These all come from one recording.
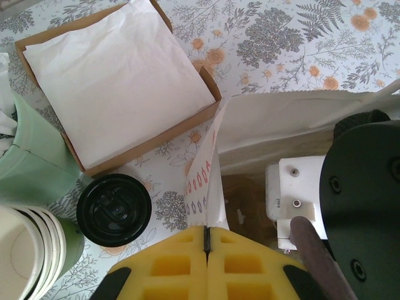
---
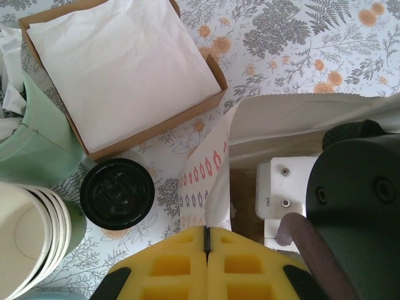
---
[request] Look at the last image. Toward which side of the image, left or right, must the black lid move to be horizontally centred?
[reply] right
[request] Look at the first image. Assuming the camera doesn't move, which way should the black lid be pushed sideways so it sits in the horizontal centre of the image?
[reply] right
